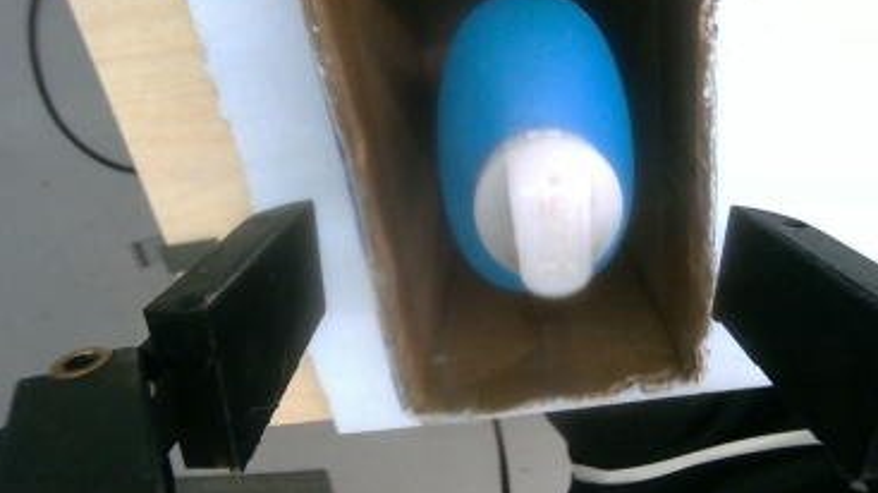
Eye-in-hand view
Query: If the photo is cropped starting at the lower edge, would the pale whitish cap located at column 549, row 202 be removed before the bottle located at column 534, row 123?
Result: yes
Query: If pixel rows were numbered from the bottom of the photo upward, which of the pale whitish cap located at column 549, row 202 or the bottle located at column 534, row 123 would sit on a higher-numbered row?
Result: the bottle
